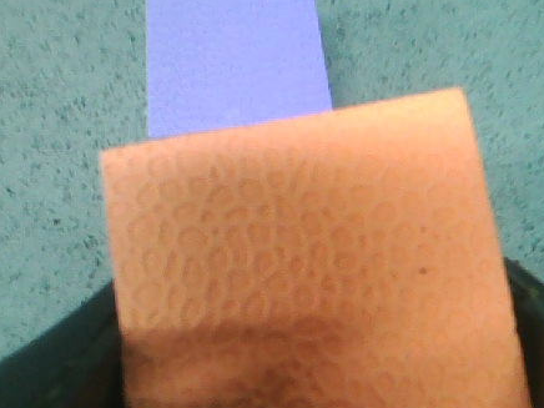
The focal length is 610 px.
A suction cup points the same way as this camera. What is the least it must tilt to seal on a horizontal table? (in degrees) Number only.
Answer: 21
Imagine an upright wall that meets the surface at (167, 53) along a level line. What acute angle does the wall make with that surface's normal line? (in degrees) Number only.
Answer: 2
